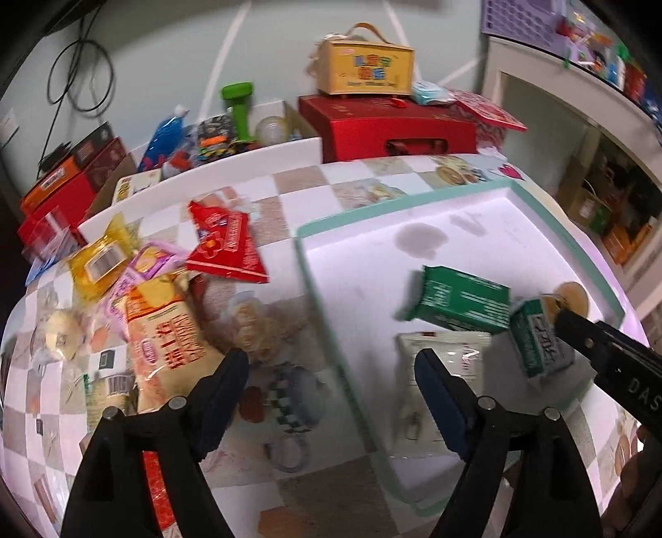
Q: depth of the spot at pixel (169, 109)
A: 15.5 inches
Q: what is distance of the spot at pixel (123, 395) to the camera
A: 5.2 inches
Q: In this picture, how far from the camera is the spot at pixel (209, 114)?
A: 17.7 inches
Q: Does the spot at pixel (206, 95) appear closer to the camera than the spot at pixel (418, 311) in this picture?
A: No
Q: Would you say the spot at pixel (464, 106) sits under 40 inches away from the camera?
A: Yes
